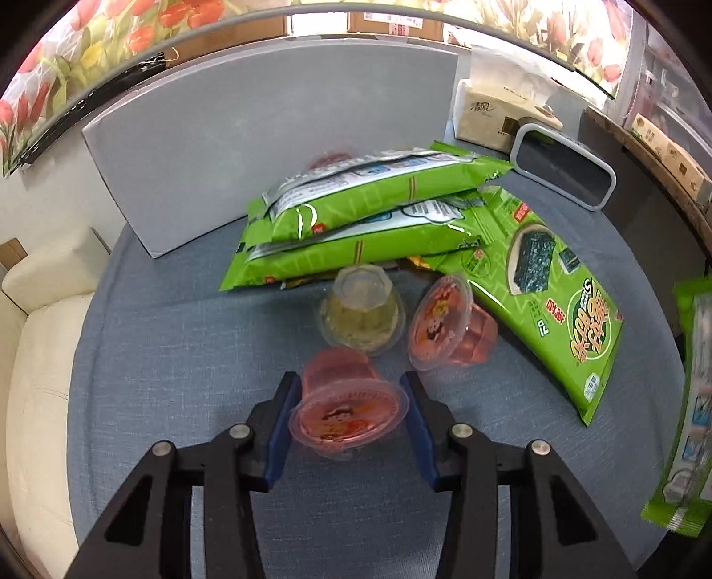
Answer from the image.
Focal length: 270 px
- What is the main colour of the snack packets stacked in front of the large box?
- The snack packets are mainly green.
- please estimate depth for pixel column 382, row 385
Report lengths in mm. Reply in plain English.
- Pixel column 382, row 385 sits about 90 millimeters away.
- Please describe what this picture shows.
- A robotic gripper is positioned around a small jelly cup on a cloth-covered table that also holds other jelly cups, snack packets and a large plain box.
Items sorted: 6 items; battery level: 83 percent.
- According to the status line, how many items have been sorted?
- 6 items
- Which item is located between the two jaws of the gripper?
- A pink jelly cup
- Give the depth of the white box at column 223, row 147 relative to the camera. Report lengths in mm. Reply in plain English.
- Around 140 millimeters.
